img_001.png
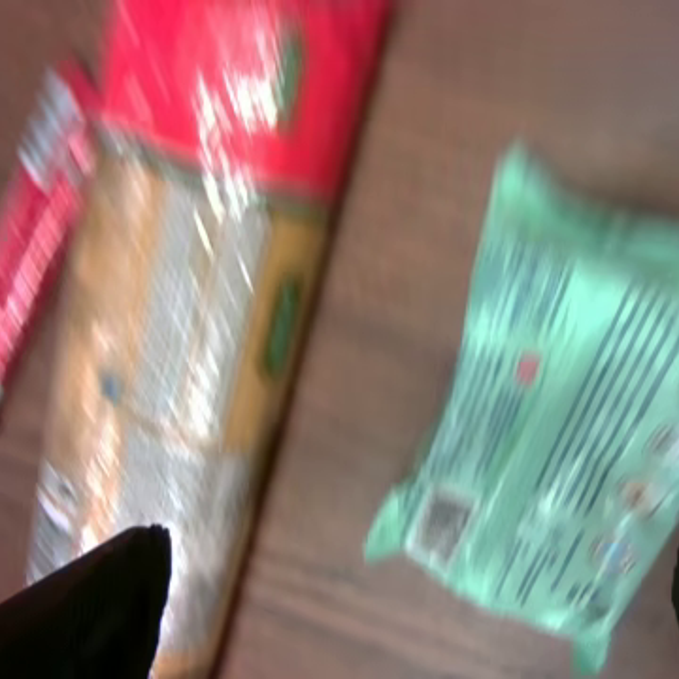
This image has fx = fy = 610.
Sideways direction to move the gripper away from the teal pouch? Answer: left
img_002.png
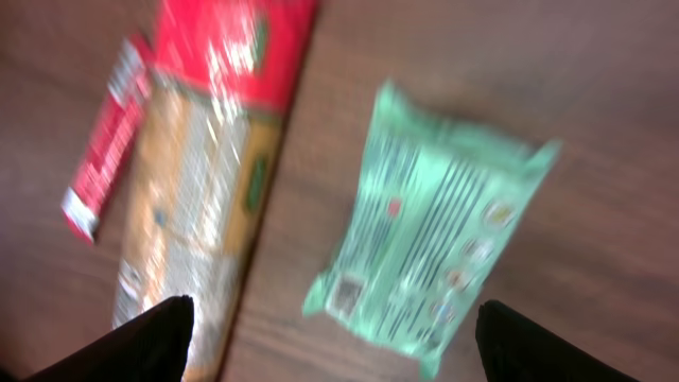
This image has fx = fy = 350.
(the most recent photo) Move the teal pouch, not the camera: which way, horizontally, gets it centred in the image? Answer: left
